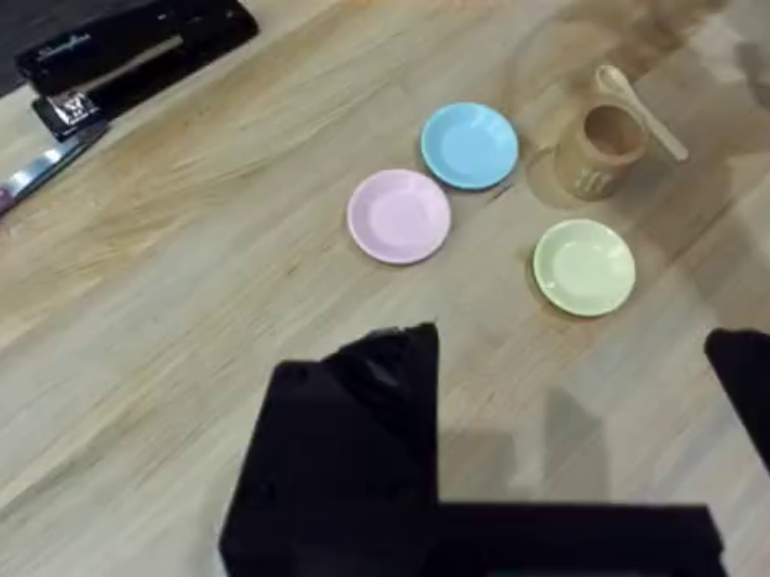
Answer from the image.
In the real world, how wide is the pale yellow plate?
1: 0.081 m
2: 0.126 m
=> 1: 0.081 m
Checking: how far is the pale yellow plate from my camera right now?
1: 0.466 m
2: 1.012 m
=> 1: 0.466 m
